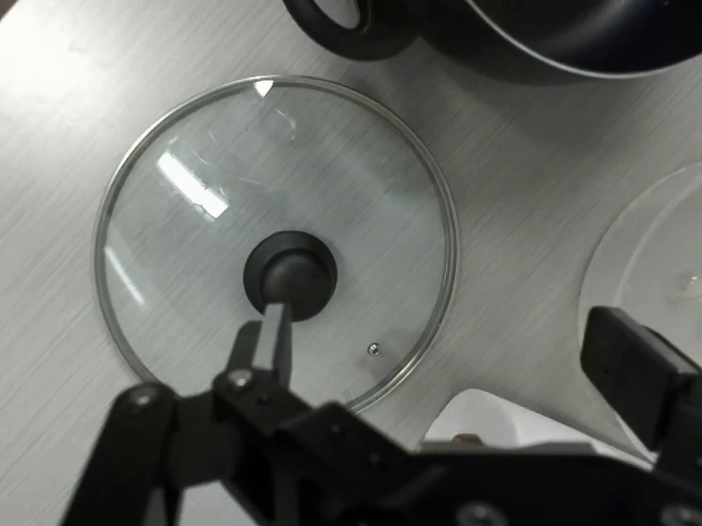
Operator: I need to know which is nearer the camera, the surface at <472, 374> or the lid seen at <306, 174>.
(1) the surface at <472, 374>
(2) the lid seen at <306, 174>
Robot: (2)
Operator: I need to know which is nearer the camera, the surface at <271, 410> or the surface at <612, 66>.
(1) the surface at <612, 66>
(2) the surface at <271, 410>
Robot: (2)
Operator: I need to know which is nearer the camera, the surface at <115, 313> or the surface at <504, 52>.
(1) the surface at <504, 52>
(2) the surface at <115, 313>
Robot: (1)
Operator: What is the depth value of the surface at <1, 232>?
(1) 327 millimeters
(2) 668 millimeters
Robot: (1)
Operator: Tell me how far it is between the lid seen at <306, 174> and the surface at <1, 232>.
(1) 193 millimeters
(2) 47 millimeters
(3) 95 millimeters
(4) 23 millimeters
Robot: (1)
